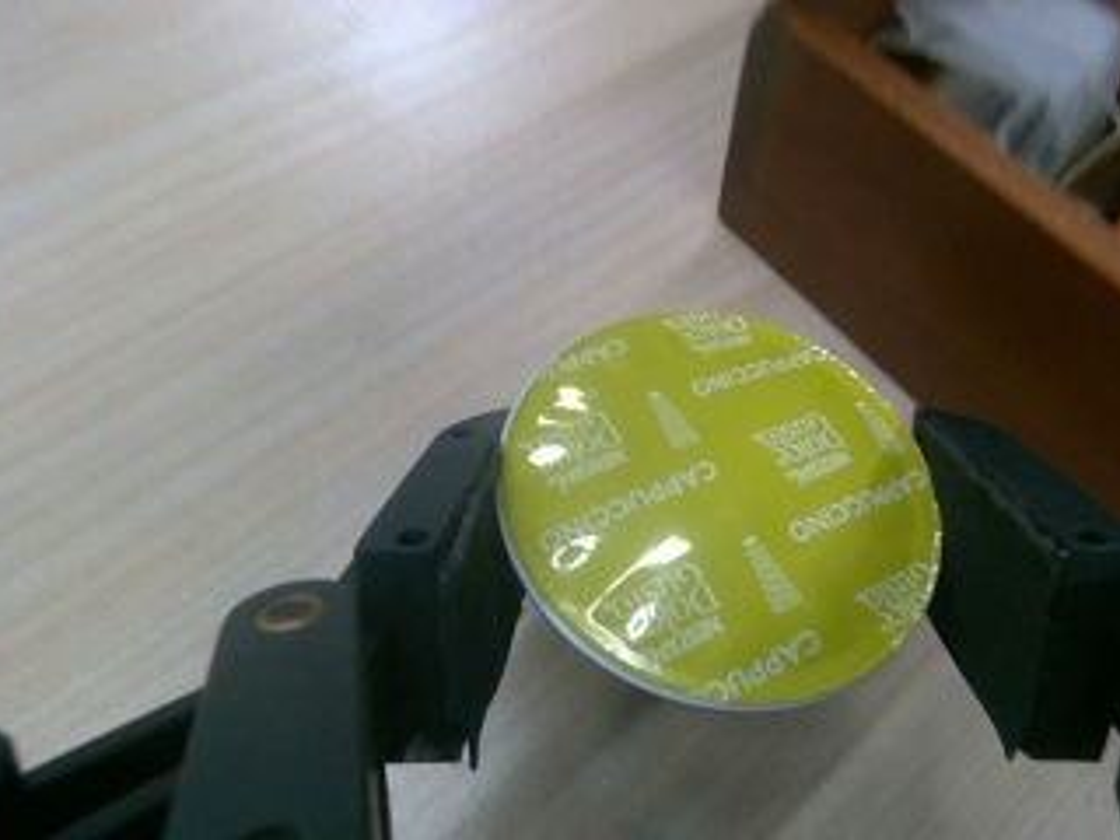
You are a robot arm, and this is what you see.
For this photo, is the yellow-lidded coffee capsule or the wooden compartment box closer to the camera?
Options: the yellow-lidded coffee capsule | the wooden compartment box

the yellow-lidded coffee capsule

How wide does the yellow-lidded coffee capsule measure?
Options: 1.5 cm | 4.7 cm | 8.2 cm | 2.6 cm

4.7 cm

